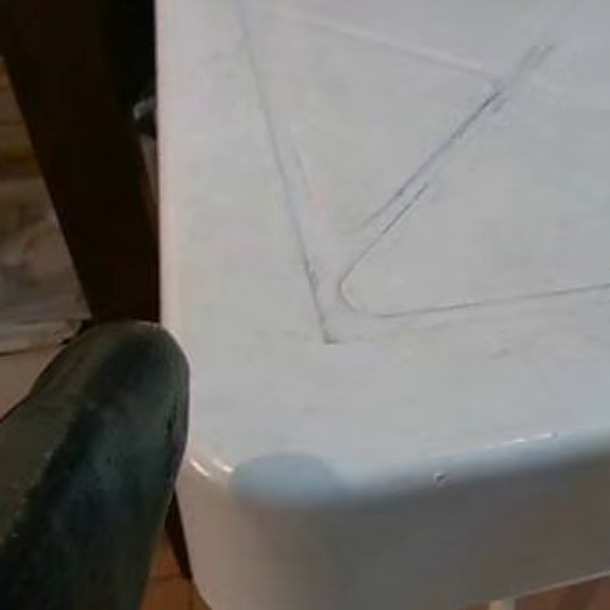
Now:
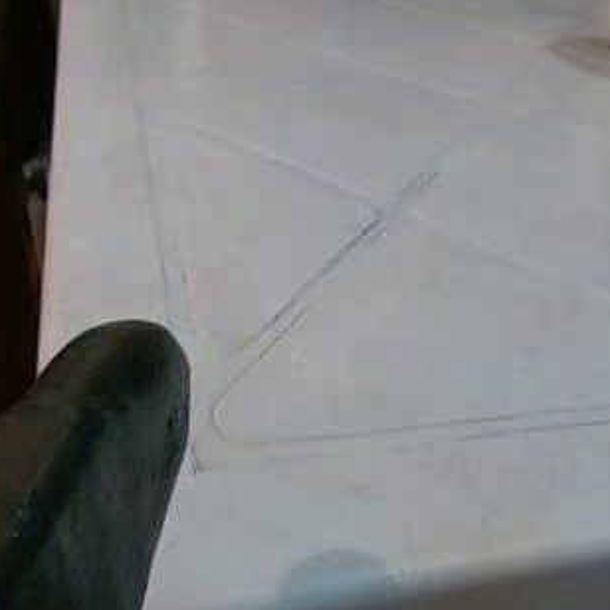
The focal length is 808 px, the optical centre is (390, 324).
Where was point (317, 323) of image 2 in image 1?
[442, 196]
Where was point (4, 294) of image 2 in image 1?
[126, 227]
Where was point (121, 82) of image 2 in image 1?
out of view
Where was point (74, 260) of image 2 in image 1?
[188, 152]
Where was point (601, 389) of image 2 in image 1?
out of view
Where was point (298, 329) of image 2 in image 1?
[422, 203]
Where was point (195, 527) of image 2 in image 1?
[331, 398]
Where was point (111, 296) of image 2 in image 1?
[228, 182]
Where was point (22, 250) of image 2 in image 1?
[139, 183]
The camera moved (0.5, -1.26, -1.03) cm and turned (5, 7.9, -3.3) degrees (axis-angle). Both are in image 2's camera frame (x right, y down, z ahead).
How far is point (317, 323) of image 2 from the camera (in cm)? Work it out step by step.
Same point in image 1: (442, 196)
Lens distortion: small
Without the rotation = (442, 196) rotated by (-5, -7.9, 3.3) degrees = (336, 268)
Disparity in y = 268 - 323 = -55 px
Pixels from centre = 268 - 324 = -56 px
Depth = (focal length * move down - pixels from centre * move ahead) / disparity = (808 * (-1.26) - (-56) * (-1.03)) / (-55) = (-1018.08 - 57.68) / (-55) = -1075.76 / (-55) = 19.6 cm
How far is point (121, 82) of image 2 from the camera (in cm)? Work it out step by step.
Same point in image 1: out of view, so can't triangulate
Depth by eye ~ 30.1 cm
